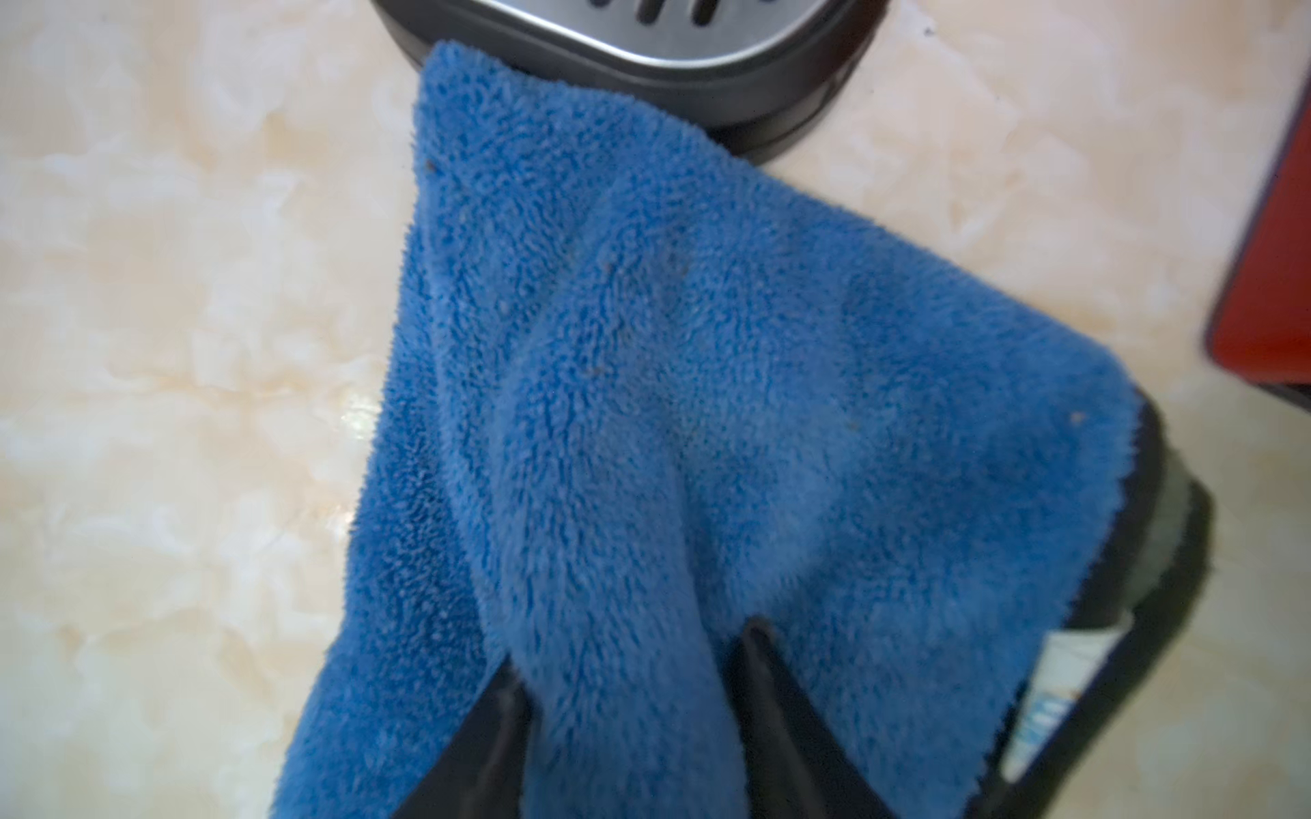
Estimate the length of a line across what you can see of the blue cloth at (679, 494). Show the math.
Physical span ≈ 14.6 cm
Edges: (378, 434), (1085, 577)
Span in the image = √((1085 − 378)² + (577 − 434)²) = 721 px
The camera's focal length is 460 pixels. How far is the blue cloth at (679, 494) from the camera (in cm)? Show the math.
Depth = focal length × physical span ÷ span in the image = 460 × 14.6 ÷ 721 = 9.3 cm
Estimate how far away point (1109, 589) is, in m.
0.09
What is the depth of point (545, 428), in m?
0.08
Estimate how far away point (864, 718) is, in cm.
8.8
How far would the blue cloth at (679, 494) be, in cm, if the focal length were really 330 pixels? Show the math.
Depth = focal length × physical span ÷ span in the image = 330 × 14.6 ÷ 721 = 6.7 cm
